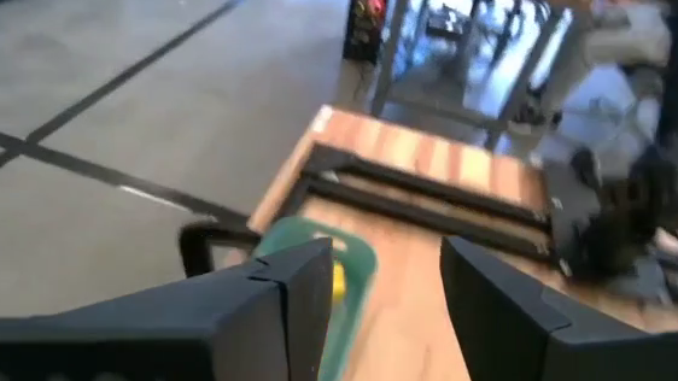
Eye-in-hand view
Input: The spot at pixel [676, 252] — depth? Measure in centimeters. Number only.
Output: 46.1
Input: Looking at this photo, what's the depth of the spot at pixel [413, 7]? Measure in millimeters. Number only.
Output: 2508
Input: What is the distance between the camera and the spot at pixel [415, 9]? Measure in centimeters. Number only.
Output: 250.3
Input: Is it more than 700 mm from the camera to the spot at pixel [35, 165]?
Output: Yep.
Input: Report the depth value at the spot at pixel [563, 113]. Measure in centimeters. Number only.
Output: 230.0
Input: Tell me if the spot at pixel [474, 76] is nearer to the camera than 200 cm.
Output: Nope.
